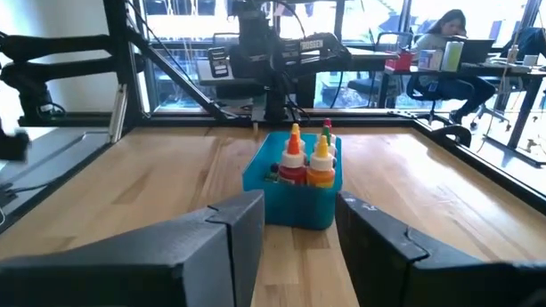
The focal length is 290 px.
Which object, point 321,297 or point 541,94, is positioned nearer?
point 321,297

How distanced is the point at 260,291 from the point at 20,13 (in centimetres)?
310.2

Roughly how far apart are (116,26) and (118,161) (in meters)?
0.32

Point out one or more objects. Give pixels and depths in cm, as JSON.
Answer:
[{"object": "tub", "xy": [289, 198], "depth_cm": 35.3}, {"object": "desk", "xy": [477, 68], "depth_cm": 227.9}]

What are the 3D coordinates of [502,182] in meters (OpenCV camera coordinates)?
(0.389, 0.050, 0.481)

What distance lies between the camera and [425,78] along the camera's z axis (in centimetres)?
271.4

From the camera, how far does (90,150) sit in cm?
59.2

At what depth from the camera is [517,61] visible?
2.51 meters

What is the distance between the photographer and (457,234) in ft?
1.20

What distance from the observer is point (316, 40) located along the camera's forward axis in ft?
2.10

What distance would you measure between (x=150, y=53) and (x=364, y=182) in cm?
55.4

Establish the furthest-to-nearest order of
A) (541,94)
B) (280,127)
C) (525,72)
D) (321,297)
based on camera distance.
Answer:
(541,94) → (525,72) → (280,127) → (321,297)

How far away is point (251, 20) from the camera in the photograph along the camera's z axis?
546 mm

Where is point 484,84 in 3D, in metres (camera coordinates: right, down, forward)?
(1.875, -0.615, 2.512)

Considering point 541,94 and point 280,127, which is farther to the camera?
point 541,94

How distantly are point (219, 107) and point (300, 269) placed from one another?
1.720ft

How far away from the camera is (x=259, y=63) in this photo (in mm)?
578

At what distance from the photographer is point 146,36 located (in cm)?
72.1
